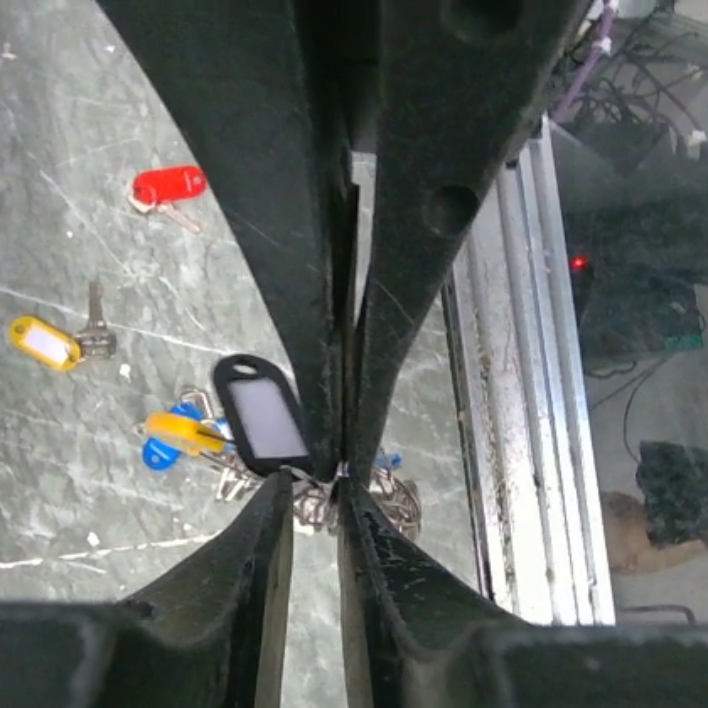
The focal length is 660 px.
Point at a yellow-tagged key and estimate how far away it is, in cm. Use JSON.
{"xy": [31, 336], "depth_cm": 42.8}
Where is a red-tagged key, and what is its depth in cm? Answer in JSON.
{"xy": [174, 184], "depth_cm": 44.7}
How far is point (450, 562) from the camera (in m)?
0.460
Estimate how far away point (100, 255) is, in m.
0.440
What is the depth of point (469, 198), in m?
0.096
